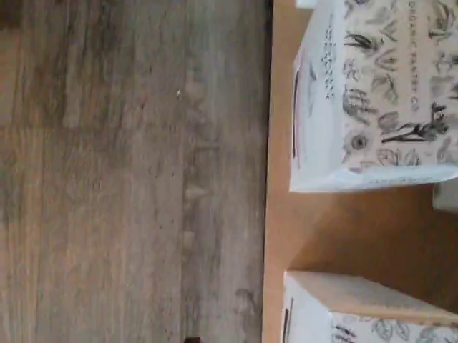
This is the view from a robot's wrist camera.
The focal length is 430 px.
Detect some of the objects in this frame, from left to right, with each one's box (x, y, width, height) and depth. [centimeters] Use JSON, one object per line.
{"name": "white printed box", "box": [280, 272, 178, 71], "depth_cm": 21.8}
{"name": "white printed box", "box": [290, 0, 168, 192], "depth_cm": 20.1}

